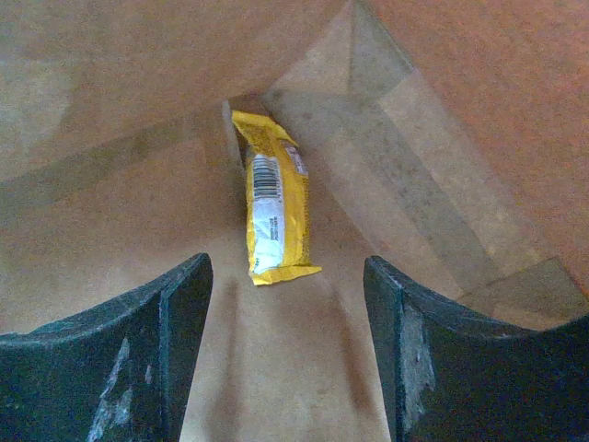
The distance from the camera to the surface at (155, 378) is 4 inches.
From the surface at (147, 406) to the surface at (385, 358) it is 3 inches.
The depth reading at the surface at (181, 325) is 4 inches.
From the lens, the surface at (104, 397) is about 3 inches away.
